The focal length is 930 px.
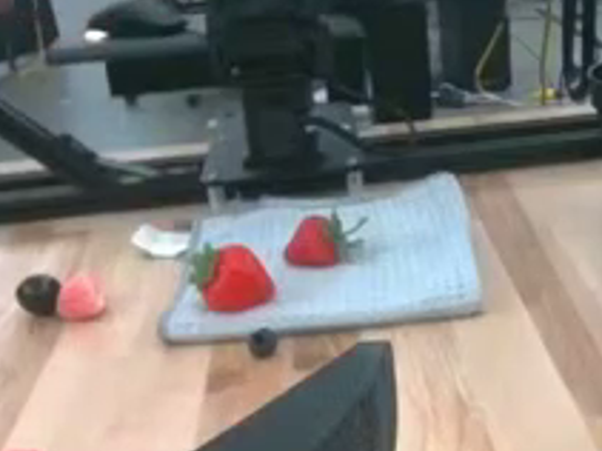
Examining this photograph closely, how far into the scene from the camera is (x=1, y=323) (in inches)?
23.48

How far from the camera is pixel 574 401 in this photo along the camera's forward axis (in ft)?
1.402

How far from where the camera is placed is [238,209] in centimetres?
72.0

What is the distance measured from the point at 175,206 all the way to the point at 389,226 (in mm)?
197

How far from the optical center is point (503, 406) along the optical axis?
1.418 ft

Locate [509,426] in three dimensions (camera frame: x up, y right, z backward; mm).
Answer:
(-92, 95, -417)

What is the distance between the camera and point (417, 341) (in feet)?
1.654

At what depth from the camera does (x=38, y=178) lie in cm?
81.2

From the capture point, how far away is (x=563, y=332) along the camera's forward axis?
0.487 metres

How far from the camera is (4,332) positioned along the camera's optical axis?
1.927 feet

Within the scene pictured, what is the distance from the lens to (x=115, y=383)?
0.508m

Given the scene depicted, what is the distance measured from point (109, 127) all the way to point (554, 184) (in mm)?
570

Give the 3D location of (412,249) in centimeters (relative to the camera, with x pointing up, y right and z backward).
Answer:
(-1.5, 7.2, -58.9)

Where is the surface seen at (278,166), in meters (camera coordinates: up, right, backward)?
(0.046, -0.014, -0.751)
